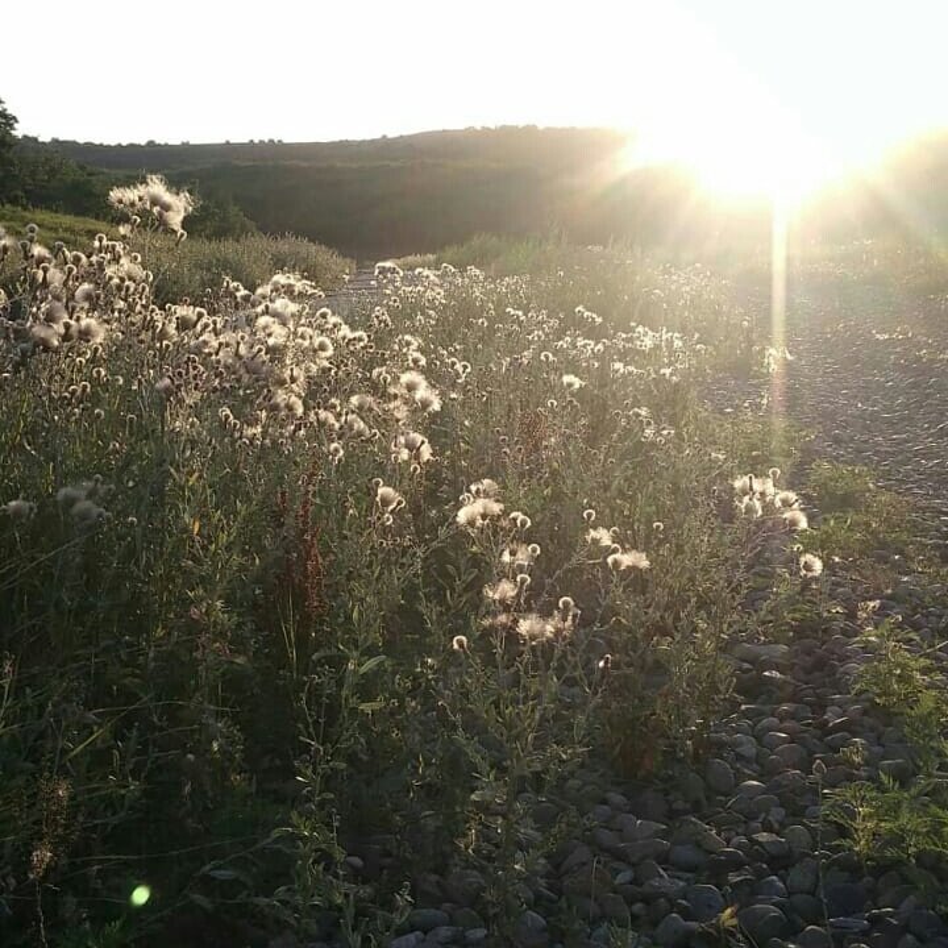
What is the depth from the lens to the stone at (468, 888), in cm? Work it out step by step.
Edge pixels: (446, 888), (486, 888)
Real size parallel to the image plane ≈ 10.9 cm
Size in pixels = 486 − 446 = 40 px
Focal length ≈ 980 px
Distance from the camera = focal length × real size ÷ size in pixels = 980 × 10.9 ÷ 40 = 267.1 cm
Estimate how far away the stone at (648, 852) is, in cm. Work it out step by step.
Edge pixels: (621, 853), (669, 847)
Real size parallel to the image plane ≈ 14.3 cm
Size in pixels = √((669 − 621)² + (853 − 847)²) = 48 px
Distance from the camera = focal length × real size ÷ size in pixels = 980 × 14.3 ÷ 48 = 292.0 cm
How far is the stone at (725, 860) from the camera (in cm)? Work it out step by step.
Edge pixels: (709, 861), (747, 861)
Real size parallel to the image plane ≈ 11.1 cm
Size in pixels = 747 − 709 = 38 px
Distance from the camera = focal length × real size ÷ size in pixels = 980 × 11.1 ÷ 38 = 286.3 cm
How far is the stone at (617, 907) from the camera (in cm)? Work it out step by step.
Edge pixels: (615, 892), (615, 925)
Real size parallel to the image plane ≈ 8.9 cm
Size in pixels = 925 − 892 = 33 px
Distance from the camera = focal length × real size ÷ size in pixels = 980 × 8.9 ÷ 33 = 264.3 cm
